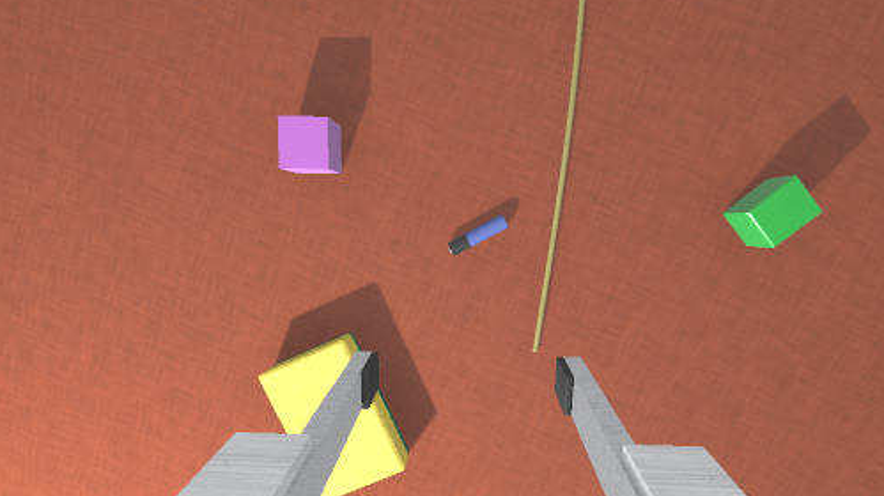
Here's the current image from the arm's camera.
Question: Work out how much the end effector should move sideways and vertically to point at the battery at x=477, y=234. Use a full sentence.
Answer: The sideways and vertical offset from the gripper's axis to the battery at x=477, y=234 is 6 mm right and 20 mm up.

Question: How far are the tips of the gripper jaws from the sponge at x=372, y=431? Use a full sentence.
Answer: From the end effector fingertips to the sponge at x=372, y=431 it is 227 mm.

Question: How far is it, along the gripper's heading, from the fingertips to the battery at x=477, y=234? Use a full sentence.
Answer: The fingertips would draw level with the battery at x=477, y=234 after a forward move of 210 mm.

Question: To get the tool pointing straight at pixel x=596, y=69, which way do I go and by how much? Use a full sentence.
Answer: The sideways and vertical offset from the gripper's axis to pixel x=596, y=69 is 86 mm right and 131 mm up.

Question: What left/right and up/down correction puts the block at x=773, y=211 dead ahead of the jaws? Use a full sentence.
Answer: Lining the jaws up with the block at x=773, y=211 requires a translation of 194 mm right and 38 mm up.

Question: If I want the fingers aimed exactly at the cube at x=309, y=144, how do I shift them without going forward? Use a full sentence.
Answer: Before approaching the cube at x=309, y=144, the arm must first move 106 mm left and 81 mm up.

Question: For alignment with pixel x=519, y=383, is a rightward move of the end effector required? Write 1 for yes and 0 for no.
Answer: 1

